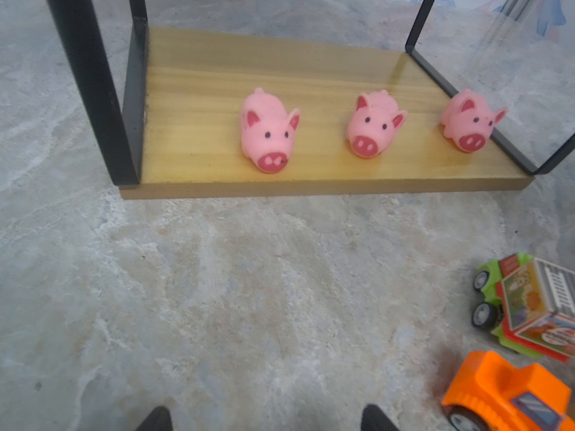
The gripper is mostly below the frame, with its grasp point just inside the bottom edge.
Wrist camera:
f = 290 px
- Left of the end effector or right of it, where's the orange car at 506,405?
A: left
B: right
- B: right
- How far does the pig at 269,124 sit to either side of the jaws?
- 3 mm right
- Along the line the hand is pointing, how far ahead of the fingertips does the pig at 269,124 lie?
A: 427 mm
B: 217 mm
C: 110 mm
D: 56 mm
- C: 110 mm
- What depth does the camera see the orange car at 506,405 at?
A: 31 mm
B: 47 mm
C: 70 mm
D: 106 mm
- D: 106 mm
